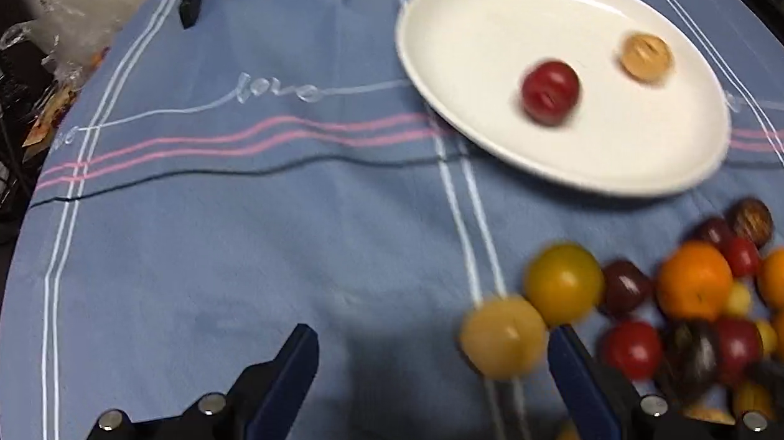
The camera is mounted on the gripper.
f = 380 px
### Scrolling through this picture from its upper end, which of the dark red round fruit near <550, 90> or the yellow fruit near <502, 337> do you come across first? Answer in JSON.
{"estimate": "the dark red round fruit"}

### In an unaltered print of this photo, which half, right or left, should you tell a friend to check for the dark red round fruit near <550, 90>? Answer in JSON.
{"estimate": "right"}

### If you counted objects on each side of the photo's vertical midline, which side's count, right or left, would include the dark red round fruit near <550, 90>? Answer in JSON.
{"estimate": "right"}

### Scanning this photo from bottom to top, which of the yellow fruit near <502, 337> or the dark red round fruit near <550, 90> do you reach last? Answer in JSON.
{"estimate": "the dark red round fruit"}

